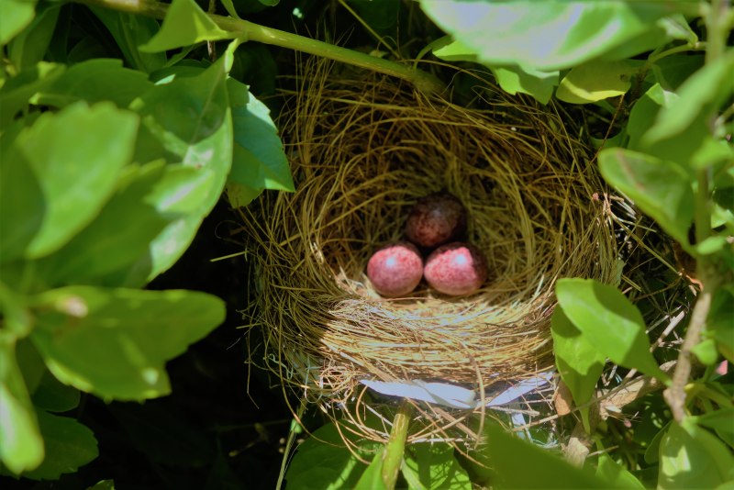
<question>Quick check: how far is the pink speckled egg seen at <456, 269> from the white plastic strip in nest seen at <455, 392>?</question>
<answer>Around 7.3cm, point to point.</answer>
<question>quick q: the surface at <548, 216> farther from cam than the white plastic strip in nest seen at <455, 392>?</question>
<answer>yes</answer>
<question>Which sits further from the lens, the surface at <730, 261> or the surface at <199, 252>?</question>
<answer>Probably the surface at <199, 252>.</answer>
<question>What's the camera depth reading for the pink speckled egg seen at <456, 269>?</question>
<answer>It's roughly 37.0cm from the lens.</answer>
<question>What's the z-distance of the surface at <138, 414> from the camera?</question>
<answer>The surface at <138, 414> sits about 35.3cm away.</answer>
